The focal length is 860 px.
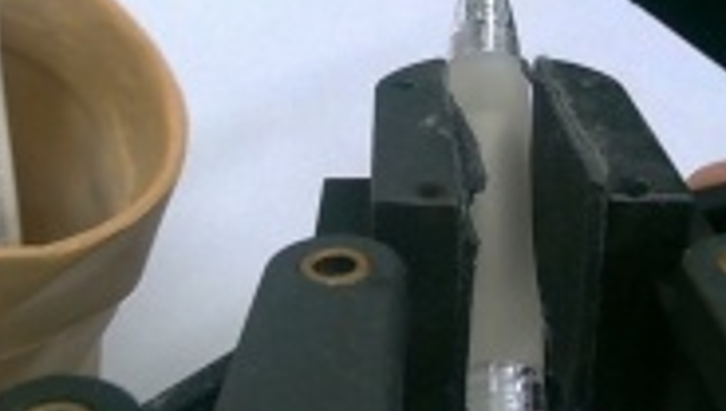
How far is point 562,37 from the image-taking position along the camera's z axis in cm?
40.0

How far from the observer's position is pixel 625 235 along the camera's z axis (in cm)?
7.4

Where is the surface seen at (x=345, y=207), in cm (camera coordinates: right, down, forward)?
(-0.2, 0.0, 9.2)

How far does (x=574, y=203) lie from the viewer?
0.079 meters

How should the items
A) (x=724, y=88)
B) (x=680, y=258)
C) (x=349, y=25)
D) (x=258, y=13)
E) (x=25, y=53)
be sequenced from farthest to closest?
(x=724, y=88), (x=349, y=25), (x=258, y=13), (x=25, y=53), (x=680, y=258)

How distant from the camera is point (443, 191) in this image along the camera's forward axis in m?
0.078

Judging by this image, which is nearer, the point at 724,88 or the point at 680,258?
the point at 680,258

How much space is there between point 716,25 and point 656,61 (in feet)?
2.198

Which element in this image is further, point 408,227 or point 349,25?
point 349,25

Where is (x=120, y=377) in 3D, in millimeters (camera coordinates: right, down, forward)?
(-50, 35, 182)

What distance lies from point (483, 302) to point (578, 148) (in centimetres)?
1.8

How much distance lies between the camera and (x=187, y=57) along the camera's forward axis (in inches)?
10.51

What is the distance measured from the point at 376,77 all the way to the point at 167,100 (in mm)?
186

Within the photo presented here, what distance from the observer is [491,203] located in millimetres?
89

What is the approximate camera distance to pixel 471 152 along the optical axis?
91 mm

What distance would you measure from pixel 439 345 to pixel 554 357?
13mm

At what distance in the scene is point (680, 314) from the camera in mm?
70

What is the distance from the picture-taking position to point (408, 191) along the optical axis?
0.078 meters

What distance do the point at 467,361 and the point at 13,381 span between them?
6.7cm

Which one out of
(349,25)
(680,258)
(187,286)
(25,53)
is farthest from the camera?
(349,25)

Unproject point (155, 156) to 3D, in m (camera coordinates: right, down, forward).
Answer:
(-0.030, -0.007, 0.125)
